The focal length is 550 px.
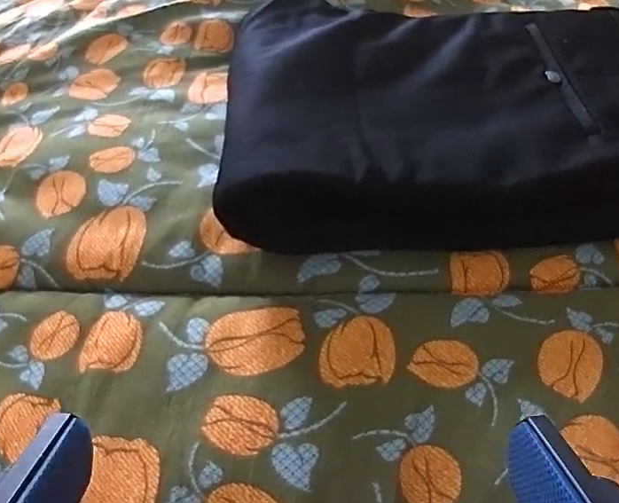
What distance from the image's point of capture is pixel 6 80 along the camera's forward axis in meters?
0.409

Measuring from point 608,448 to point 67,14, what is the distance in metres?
0.560

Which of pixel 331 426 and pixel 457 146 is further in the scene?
pixel 457 146

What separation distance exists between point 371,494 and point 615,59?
324mm

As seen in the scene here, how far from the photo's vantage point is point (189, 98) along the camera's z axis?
14.71 inches

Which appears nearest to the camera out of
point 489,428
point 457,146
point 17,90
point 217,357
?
point 489,428

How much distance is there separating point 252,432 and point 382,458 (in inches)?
2.13

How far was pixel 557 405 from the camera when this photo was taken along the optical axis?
0.217 metres

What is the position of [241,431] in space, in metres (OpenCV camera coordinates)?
(-0.028, 0.074, 0.215)

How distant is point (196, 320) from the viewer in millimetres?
256

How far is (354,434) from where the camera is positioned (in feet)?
0.703

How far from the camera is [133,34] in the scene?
43.2 cm

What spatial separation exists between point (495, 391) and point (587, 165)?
131 millimetres

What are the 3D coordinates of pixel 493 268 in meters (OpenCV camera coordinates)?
(0.094, 0.008, 0.268)

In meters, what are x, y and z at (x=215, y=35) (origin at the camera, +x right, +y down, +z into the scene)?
(-0.077, -0.180, 0.426)

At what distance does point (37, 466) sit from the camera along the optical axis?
0.087 meters

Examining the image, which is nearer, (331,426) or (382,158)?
(331,426)

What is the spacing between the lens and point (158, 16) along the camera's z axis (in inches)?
17.51

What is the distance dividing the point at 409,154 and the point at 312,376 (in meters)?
0.119

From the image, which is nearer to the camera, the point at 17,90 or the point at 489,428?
the point at 489,428

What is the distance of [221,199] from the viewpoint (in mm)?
258

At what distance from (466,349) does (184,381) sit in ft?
0.415

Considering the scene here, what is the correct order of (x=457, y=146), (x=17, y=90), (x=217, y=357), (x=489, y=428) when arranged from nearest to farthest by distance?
1. (x=489, y=428)
2. (x=217, y=357)
3. (x=457, y=146)
4. (x=17, y=90)
